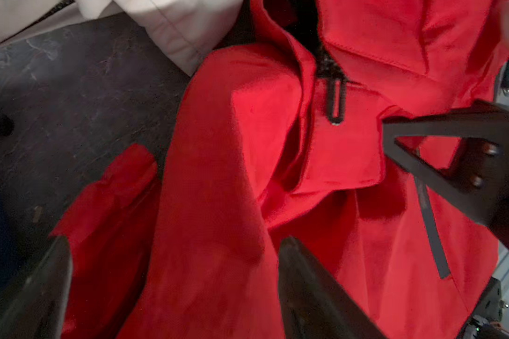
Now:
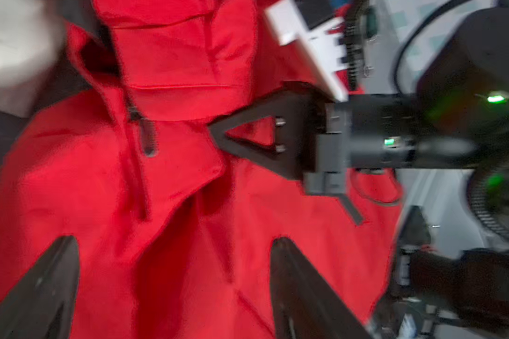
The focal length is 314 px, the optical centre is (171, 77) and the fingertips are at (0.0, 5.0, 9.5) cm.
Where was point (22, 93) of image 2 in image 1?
[198, 50]
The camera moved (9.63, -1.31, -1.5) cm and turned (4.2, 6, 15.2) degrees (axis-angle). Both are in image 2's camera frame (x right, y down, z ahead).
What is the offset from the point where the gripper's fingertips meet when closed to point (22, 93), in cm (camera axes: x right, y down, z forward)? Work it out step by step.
Match in image 1: (198, 50)
Lens distortion: small
With the camera's turn undone = (198, 50) rotated by (-4.2, -6, -15.2) degrees = (160, 71)
Shift in x = 160 - 22 = 138 px
Pixels from centre = 160 - 171 = -11 px
Depth = (focal length · move right - pixels from centre · move ahead) / shift = (314 · 9.63 - (-11) · (-1.5)) / 138 = (3023.82 - 16.5) / 138 = 3007.32 / 138 = 21.8 cm
Right of the camera = (x - centre x) · depth / focal length = (22 - 171) · 21.8 / 314 = -10.3 cm
Down from the camera = (y - centre y) · depth / focal length = (93 - 77) · 21.8 / 314 = 1.1 cm
From the fingertips = (right, down, depth) - fingertips = (-10.3, 1.1, 21.8) - (0.0, 5.0, 9.5) = (-10.3, -3.9, 12.3) cm
Would the fingertips close on that exact spot? no
